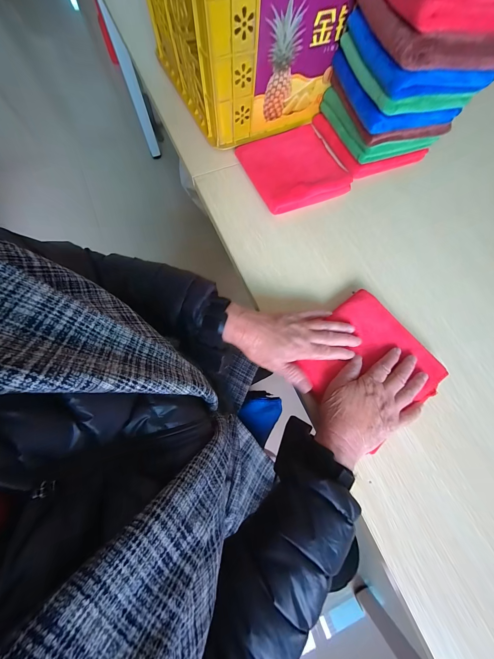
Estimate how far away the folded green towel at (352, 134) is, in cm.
49.6
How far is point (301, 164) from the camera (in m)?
0.46
